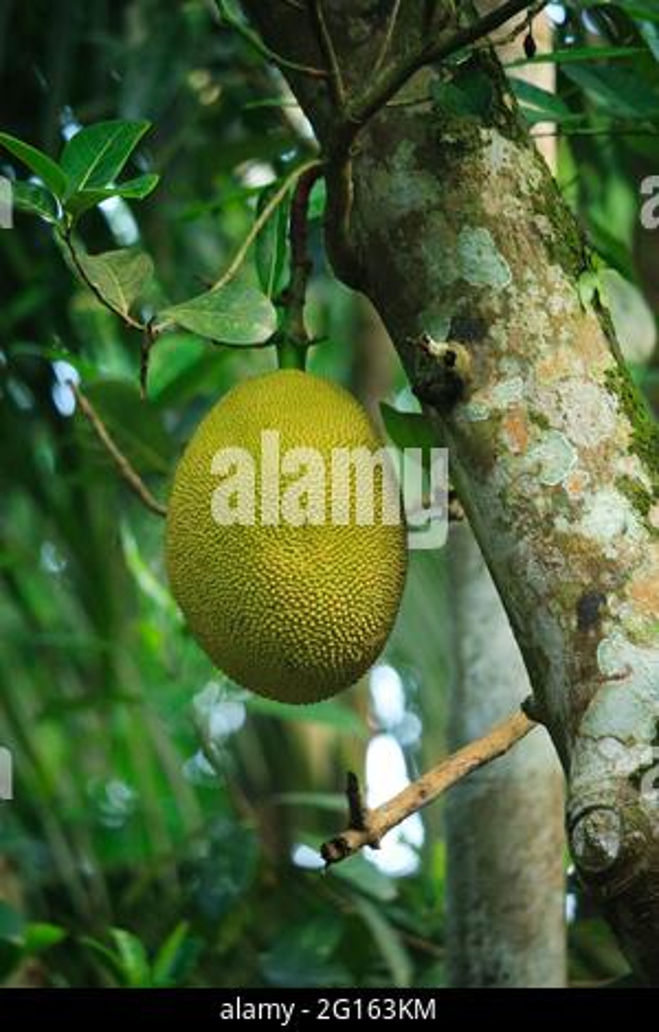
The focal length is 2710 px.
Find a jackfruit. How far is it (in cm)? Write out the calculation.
Location: (286, 536)
Edge pixels: (277, 374), (299, 699)
Size in pixels = sqrt((299 - 277)**2 + (699 - 374)**2) = 326 px
Actual size ~ 34.7 cm
Depth = focal length * actual size / size in pixels = 2710 * 34.7 / 326 = 288.5 cm
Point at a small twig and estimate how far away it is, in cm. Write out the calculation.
Location: (427, 787)
Edge pixels: (324, 859), (530, 719)
Size in pixels = sqrt((530 - 324)**2 + (859 - 719)**2) = 249 px
Actual size ~ 25.5 cm
Depth = focal length * actual size / size in pixels = 2710 * 25.5 / 249 = 277.5 cm
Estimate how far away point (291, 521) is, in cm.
288.1
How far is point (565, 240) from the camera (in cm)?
277.6
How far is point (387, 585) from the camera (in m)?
2.910
